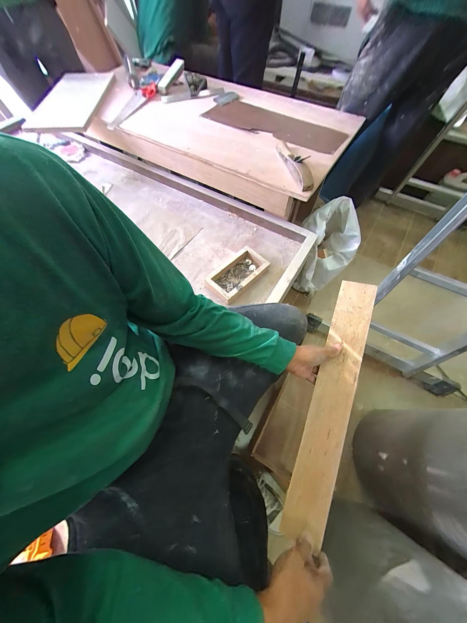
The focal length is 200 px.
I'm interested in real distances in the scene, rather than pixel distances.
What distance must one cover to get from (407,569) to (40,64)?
7.903 feet

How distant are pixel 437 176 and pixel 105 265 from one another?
83.54 inches

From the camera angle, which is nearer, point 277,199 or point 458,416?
point 458,416

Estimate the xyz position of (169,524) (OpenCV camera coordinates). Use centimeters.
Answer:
(-11.0, 36.5, 34.0)

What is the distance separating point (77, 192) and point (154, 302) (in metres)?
0.156

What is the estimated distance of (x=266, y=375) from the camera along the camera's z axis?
1.548ft

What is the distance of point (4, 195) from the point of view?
16.0cm

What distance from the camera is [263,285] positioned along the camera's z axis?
73.0cm

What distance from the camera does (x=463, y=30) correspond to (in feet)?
2.130

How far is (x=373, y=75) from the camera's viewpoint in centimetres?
79.7

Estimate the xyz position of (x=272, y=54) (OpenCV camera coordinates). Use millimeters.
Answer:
(278, -1809, 1400)

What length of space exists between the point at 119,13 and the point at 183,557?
8.481 feet

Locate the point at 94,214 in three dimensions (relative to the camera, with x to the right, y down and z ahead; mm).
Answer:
(-149, -104, 213)

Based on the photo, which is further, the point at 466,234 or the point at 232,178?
the point at 466,234

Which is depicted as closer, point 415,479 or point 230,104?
point 415,479

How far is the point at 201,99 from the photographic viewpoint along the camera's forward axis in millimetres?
975

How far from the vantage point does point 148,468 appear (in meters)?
0.374

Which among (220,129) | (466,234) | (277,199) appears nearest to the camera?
(277,199)

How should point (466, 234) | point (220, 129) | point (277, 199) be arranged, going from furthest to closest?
point (466, 234) > point (220, 129) > point (277, 199)

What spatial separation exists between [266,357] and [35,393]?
1.178ft

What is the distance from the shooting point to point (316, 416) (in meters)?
0.481

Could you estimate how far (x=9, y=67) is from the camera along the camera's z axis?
978 millimetres

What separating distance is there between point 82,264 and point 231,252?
616 mm
